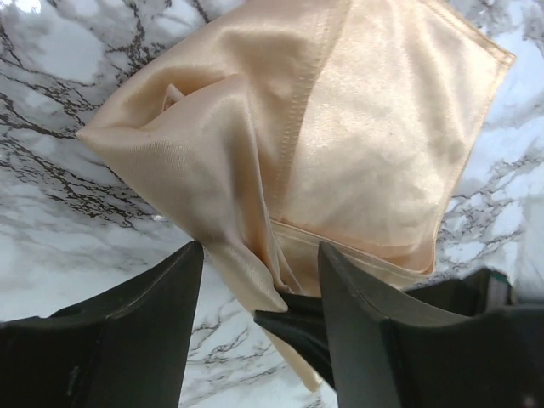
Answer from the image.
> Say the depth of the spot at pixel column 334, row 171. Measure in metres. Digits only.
0.206
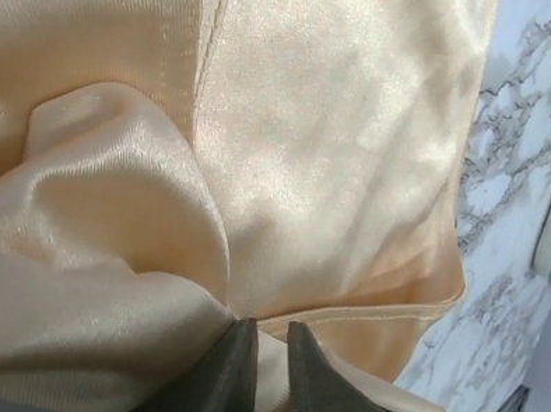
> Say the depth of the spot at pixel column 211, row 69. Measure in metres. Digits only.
0.131
